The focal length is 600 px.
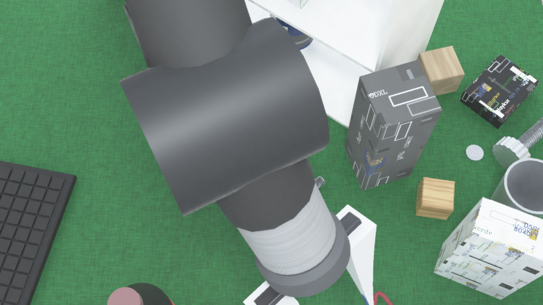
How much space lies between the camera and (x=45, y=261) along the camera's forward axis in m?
0.77

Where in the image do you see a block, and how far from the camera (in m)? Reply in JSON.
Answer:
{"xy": [442, 69], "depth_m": 0.832}

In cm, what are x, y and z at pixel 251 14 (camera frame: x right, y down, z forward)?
(-3.1, -21.2, 92.9)

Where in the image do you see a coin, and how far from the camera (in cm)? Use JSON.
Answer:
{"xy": [474, 152], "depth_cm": 83.0}

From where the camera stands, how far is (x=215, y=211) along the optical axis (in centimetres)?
80.4

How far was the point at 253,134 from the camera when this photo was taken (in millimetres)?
309

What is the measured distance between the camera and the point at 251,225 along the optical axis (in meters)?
0.37

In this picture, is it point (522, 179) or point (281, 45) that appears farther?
point (522, 179)

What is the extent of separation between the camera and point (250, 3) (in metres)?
0.94

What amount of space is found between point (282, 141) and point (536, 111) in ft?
2.16

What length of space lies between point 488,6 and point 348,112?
29.3 cm

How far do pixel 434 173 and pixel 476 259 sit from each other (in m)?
0.18

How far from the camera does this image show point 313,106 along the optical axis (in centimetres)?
31.5

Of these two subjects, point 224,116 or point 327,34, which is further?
point 327,34

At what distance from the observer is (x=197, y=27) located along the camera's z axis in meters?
0.31

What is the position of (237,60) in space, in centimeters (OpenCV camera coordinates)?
(-1.7, -4.8, 31.1)

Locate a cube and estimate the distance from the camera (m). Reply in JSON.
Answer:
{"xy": [435, 198], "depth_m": 0.764}

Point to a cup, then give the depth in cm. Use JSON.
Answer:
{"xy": [522, 187], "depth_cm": 75.7}

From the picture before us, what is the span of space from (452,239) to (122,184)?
43.4 centimetres

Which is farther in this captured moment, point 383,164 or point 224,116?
point 383,164

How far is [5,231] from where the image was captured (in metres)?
0.78
